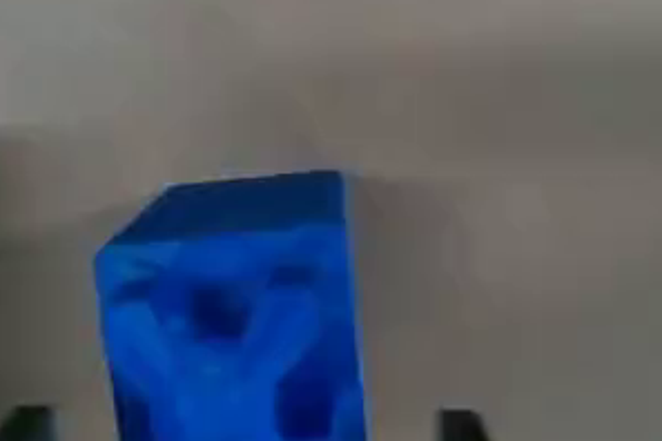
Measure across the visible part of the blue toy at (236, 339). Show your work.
Real size ~ 4.4 cm
Endpoints: (104, 353), (361, 327)
Apparent size = sqrt((361 - 104)**2 + (353 - 327)**2) = 258 px
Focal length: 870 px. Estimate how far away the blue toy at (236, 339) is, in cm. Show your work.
Depth = focal length * real size / apparent size = 870 * 4.4 / 258 = 14.8 cm
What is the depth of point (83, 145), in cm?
21.8
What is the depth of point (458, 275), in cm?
22.2
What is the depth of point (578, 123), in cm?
21.6
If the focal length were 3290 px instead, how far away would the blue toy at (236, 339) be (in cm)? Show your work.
Depth = focal length * real size / apparent size = 3290 * 4.4 / 258 = 56.1 cm
